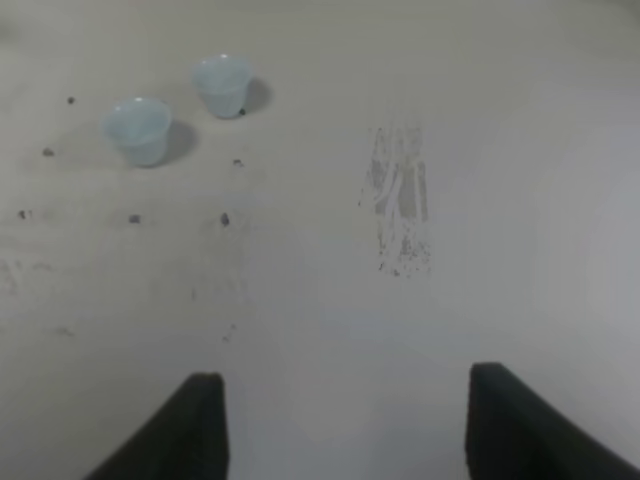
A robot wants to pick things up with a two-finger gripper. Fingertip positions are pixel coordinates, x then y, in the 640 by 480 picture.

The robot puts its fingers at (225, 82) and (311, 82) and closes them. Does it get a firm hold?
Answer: No

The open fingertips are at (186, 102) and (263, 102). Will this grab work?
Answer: Yes

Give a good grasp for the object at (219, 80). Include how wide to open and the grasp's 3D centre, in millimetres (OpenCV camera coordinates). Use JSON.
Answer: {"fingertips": [[183, 105], [266, 94]], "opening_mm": 75, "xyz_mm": [-84, -130, 545]}

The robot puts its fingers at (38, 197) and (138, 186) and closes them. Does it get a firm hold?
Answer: No

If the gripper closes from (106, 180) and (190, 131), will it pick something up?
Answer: Yes

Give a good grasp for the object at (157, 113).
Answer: [[96, 158], [189, 134]]

